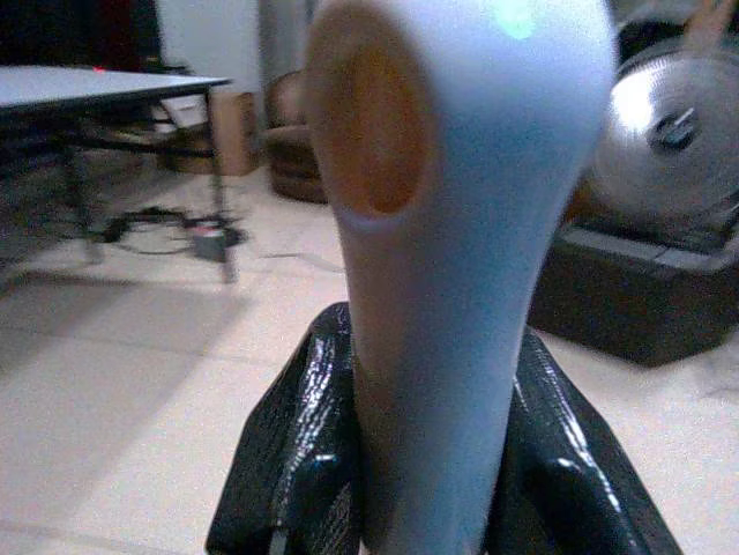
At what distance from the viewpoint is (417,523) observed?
61 mm

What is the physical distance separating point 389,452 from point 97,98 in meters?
1.01

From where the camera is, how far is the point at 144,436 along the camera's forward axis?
0.92m

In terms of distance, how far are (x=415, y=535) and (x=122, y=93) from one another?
1046 mm

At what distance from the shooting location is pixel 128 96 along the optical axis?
914 mm

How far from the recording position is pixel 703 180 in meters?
1.01

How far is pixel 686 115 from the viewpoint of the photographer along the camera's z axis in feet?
3.31

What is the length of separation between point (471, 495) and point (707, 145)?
3.965 ft

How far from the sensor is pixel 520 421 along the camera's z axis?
63 mm

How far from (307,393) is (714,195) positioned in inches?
48.05

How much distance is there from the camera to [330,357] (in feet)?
0.21

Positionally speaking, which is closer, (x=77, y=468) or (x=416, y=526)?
(x=416, y=526)

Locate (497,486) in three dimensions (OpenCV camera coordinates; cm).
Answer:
(1.7, 2.9, 6.6)

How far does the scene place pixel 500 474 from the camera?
6.5cm

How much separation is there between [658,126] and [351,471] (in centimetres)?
121.8

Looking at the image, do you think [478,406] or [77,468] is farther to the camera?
[77,468]

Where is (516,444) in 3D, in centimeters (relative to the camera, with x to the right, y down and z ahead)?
(1.9, 2.2, 6.3)

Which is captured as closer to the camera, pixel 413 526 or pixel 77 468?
pixel 413 526

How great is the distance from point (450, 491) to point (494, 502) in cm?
1.2

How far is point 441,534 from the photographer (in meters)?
0.06

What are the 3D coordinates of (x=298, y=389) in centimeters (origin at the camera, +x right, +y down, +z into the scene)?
(-1.0, 1.5, 6.5)
